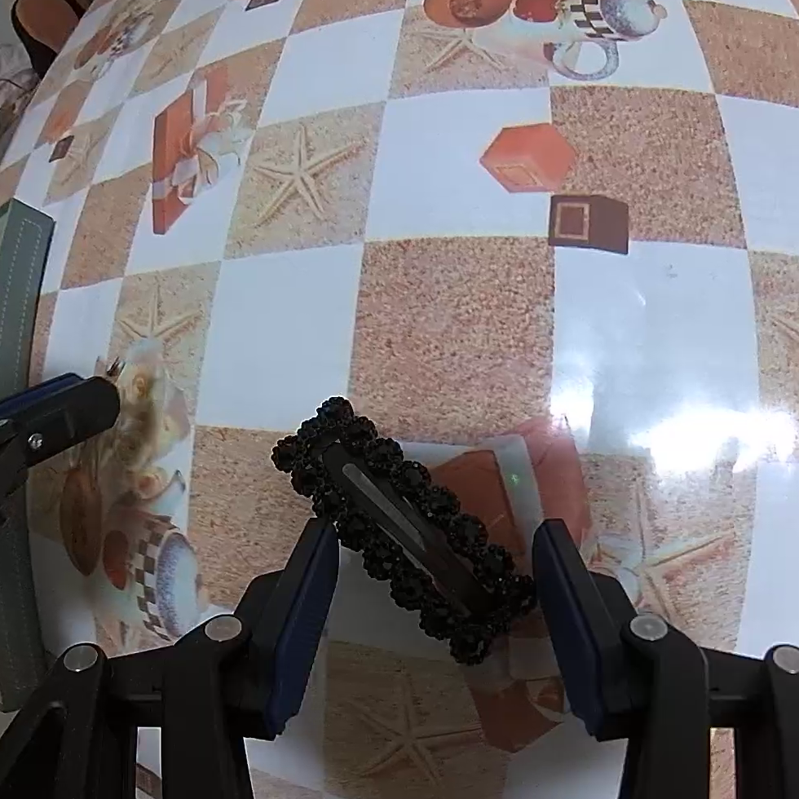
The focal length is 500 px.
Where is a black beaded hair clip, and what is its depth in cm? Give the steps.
Position in the image: (408, 526)
Edge pixels: (301, 425), (507, 631)
Size in the image = √((507 − 301)² + (631 − 425)²) = 291 px
Real size ≈ 7.6 cm
Depth = focal length × real size / size in the image = 500 × 7.6 / 291 = 13.1 cm
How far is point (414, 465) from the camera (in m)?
0.128
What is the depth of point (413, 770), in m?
0.136
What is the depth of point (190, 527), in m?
0.171
